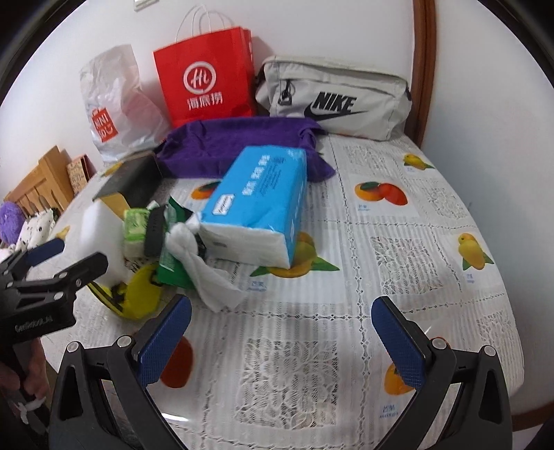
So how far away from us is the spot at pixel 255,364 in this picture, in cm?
Roughly 15.1cm from the viewpoint.

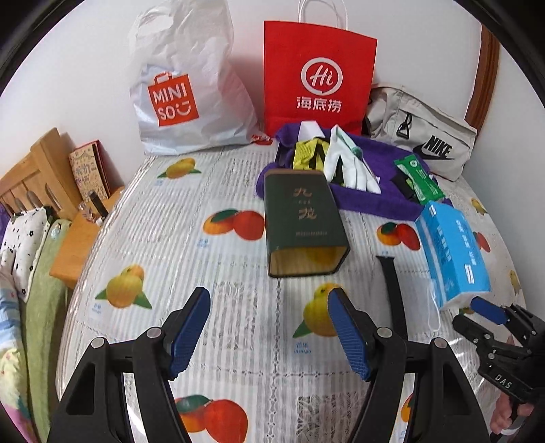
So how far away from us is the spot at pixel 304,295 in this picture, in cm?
Roughly 22.2cm from the viewpoint.

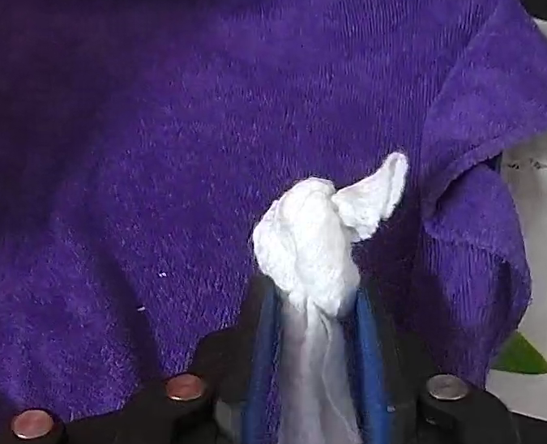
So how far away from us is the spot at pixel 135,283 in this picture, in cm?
Roughly 15.8cm from the viewpoint.

